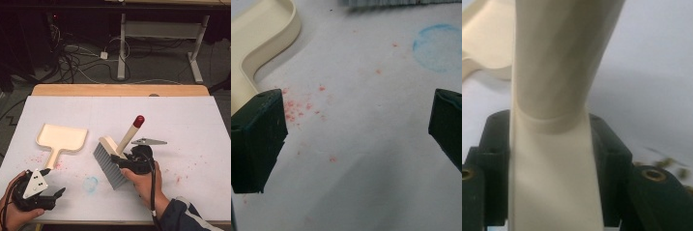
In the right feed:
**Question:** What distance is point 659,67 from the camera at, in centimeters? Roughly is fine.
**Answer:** Depth: 19 centimeters.

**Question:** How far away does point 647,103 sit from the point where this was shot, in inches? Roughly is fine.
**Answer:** It's roughly 7 inches from the lens.

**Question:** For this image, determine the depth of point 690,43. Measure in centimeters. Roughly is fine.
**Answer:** Somewhere near 20 centimeters.

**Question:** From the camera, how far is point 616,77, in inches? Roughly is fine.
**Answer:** About 8 inches.

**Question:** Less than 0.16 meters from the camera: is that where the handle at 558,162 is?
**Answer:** yes

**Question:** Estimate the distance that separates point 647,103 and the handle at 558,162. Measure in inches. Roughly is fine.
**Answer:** Approximately 4 inches.

